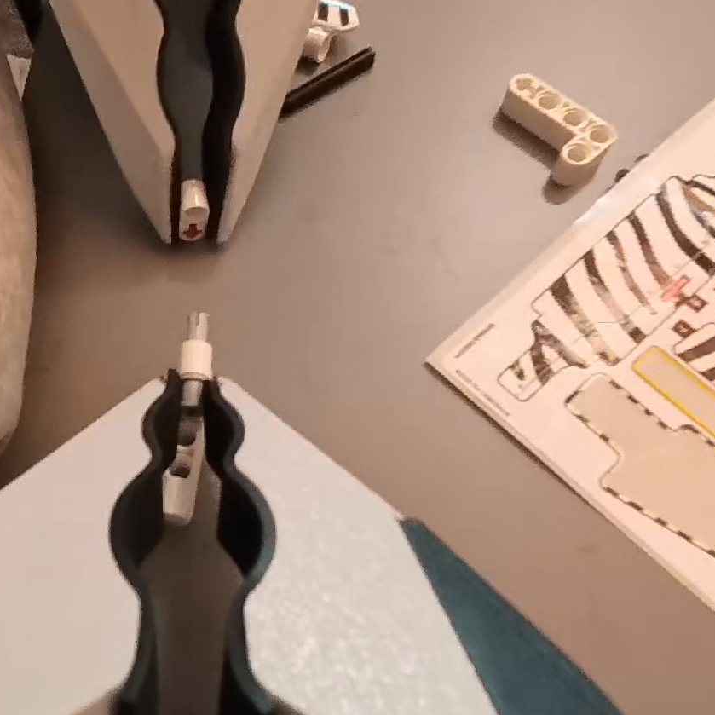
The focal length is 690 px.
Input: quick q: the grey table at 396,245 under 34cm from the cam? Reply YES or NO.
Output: YES
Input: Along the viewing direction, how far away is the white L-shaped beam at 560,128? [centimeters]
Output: Depth: 20.4cm.
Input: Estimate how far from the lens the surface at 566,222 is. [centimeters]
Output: That's 19.9cm.
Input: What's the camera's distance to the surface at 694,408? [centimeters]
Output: It's 17.6cm away.
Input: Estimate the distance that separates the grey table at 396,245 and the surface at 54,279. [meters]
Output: Roughly 0.092m in a straight line.
